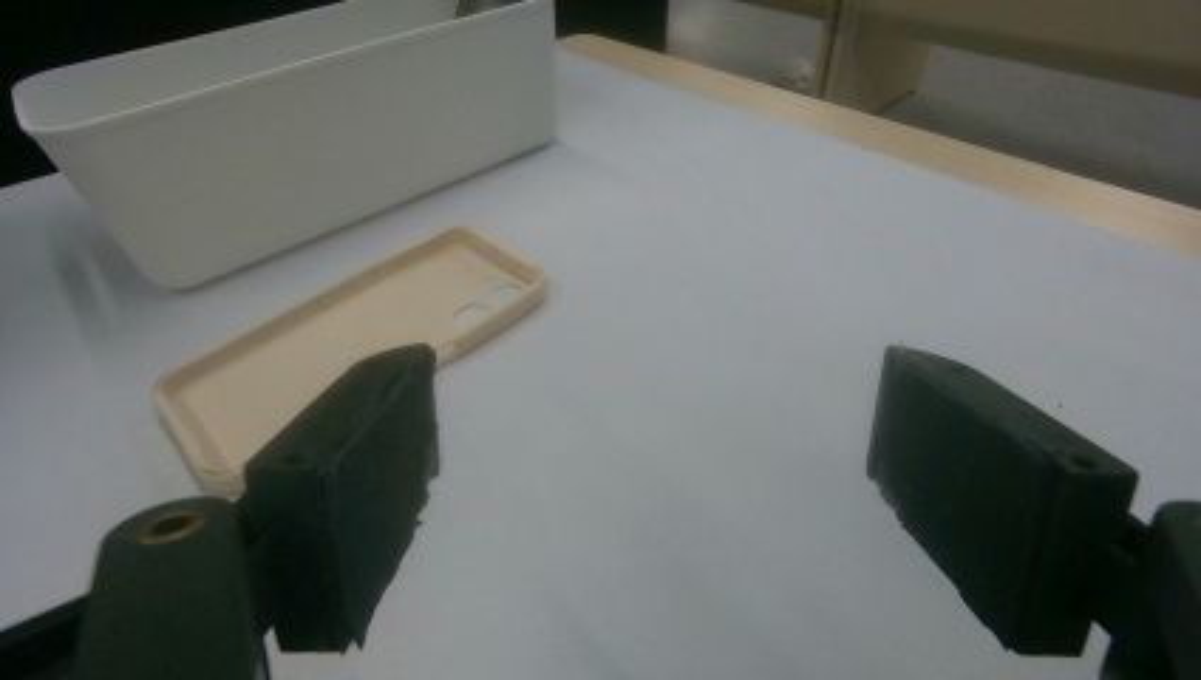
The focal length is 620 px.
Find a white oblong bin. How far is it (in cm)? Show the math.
Location: (236, 137)
Opposite edges: (77, 187), (552, 79)
Apparent size = √((552 − 77)² + (187 − 79)²) = 487 px
Actual size ≈ 25.5 cm
Distance = focal length × actual size / apparent size = 620 × 25.5 / 487 = 32.5 cm
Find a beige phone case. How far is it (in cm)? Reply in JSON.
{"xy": [440, 298], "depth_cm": 30.9}
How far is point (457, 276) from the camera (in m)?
0.321
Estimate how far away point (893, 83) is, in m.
2.002
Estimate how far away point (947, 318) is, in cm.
27.8
